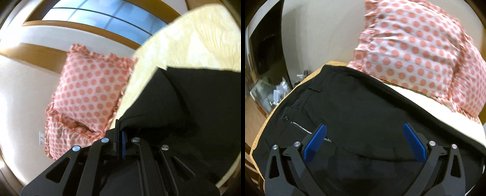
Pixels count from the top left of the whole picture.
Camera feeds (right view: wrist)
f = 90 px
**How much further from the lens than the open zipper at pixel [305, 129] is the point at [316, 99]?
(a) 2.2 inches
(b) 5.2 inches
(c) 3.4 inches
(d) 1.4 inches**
(a)

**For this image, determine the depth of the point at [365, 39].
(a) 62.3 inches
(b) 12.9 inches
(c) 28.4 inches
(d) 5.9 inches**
(b)

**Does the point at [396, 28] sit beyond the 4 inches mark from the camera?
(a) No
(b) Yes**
(b)

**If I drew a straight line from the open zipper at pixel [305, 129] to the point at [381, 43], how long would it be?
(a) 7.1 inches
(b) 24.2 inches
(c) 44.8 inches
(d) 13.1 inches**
(d)

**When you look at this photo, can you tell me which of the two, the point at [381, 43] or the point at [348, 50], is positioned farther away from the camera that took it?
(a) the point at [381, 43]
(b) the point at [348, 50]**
(b)

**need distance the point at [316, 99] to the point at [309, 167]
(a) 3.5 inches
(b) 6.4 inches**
(b)

